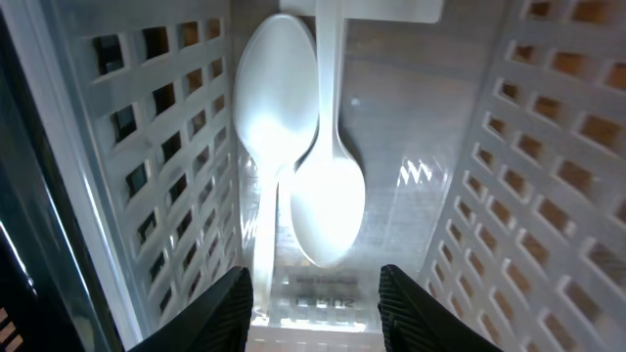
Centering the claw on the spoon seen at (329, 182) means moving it 9 mm to the right and 6 mm up.
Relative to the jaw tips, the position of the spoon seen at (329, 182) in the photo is higher.
